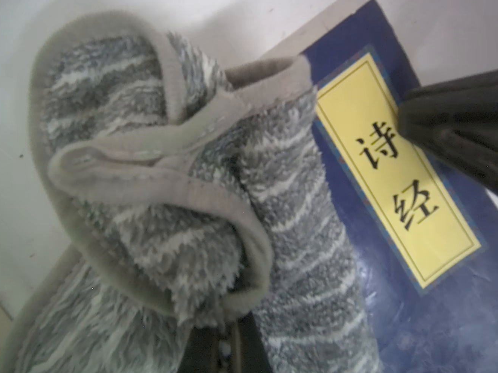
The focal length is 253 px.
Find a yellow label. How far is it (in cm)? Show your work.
Position in the image: (396, 186)
Opposite edges: (336, 71), (449, 269)
Apparent size = √((449 − 336)² + (269 − 71)²) = 228 px
Physical size ≈ 9.7 cm
Depth = focal length × physical size / apparent size = 253 × 9.7 / 228 = 10.8 cm
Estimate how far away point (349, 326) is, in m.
0.09
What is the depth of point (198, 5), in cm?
9.2
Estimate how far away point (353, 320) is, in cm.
9.1
